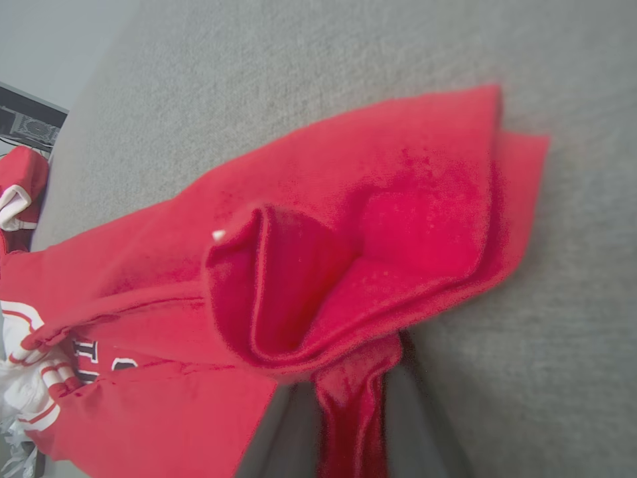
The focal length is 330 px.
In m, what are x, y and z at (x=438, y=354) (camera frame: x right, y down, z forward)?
(0.025, 0.024, 0.066)

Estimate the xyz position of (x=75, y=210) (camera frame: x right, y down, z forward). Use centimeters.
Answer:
(-18.9, -2.2, 27.2)

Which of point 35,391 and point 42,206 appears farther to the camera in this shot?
point 42,206

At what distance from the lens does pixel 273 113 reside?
0.369ft

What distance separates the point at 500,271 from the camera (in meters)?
0.058

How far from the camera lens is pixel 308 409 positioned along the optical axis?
61mm

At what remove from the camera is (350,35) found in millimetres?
95

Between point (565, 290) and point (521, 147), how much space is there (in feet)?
0.087

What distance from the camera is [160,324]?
132 millimetres

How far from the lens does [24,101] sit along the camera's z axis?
48.66 inches

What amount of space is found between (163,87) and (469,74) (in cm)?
17.9

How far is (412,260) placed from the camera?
67 millimetres

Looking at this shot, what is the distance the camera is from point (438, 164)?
0.062 meters

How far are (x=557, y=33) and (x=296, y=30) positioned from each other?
85 millimetres

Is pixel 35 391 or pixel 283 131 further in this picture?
pixel 35 391

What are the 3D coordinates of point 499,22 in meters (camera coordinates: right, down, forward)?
(0.038, -0.046, 0.065)

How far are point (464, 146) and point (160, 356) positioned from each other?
0.424 ft

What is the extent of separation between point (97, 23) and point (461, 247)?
931 mm

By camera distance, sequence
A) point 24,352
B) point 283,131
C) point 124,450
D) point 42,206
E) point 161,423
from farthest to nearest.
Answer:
point 42,206 > point 24,352 > point 124,450 > point 161,423 > point 283,131

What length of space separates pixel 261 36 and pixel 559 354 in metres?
0.140

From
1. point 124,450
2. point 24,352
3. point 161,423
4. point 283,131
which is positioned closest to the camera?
point 283,131

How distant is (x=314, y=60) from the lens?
0.104 meters

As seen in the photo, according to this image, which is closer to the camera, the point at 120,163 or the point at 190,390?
the point at 190,390
